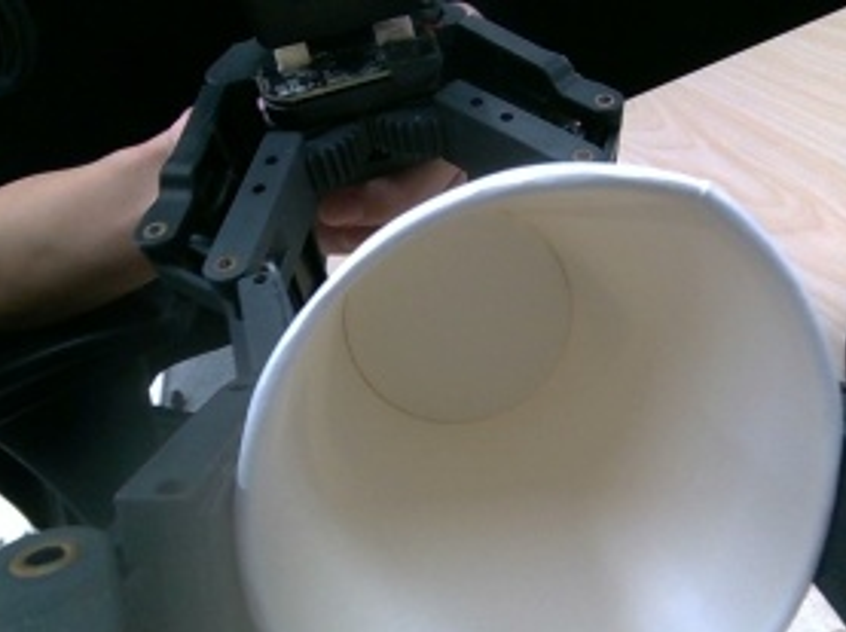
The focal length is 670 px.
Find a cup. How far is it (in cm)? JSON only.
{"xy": [514, 459], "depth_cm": 13.1}
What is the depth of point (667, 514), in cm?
9.7
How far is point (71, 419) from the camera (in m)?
0.418
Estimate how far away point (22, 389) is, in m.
0.371
